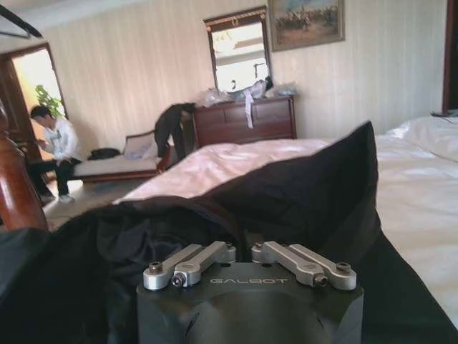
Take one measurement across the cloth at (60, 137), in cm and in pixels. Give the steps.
True size ≈ 45.9 cm
Endpoints: (56, 122), (65, 157)
Size in the image = sqrt((65 - 56)^2 + (157 - 122)^2) = 36 px
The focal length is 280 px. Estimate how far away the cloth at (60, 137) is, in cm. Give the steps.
Depth = focal length * true size / size in the image = 280 * 45.9 / 36 = 357.0 cm
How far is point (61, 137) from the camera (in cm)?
355.4
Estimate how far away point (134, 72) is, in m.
3.814
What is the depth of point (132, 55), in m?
3.761
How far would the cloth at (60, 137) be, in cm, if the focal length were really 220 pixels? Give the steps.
Depth = focal length * true size / size in the image = 220 * 45.9 / 36 = 280.5 cm
